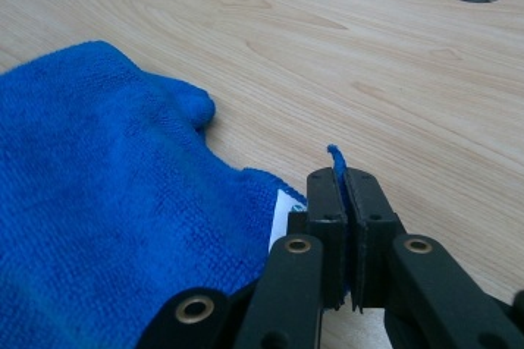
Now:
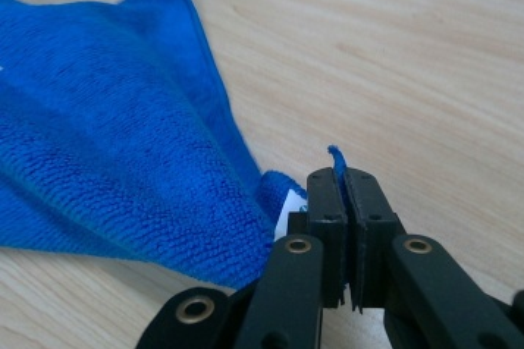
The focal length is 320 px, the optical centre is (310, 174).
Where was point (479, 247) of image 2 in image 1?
hidden
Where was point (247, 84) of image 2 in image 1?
[260, 125]
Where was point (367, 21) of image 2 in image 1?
[383, 58]
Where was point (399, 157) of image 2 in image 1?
[422, 209]
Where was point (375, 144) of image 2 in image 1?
[395, 193]
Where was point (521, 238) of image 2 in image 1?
out of view
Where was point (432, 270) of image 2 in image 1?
on the gripper
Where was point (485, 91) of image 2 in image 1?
[509, 136]
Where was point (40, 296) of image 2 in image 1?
out of view
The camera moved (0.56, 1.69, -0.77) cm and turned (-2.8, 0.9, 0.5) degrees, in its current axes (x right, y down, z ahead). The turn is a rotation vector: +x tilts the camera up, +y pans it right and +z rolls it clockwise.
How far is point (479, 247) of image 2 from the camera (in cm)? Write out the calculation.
Same point in image 1: hidden, so can't triangulate
Depth by eye ≈ 13.2 cm
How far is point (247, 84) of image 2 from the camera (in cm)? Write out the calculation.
Same point in image 1: (260, 125)
Lens distortion: small
With the camera's turn undone = (260, 125) rotated by (2.8, -0.9, -0.5) degrees = (254, 109)
Shift in y = 109 - 84 = 25 px
Pixels from centre = 109 - 174 = -65 px
Depth = (focal length × move down - pixels from centre × move ahead) / shift = (320 × 1.69 - (-65) × (-0.77)) / 25 = (540.8 - 50.05) / 25 = 490.75 / 25 = 19.6 cm
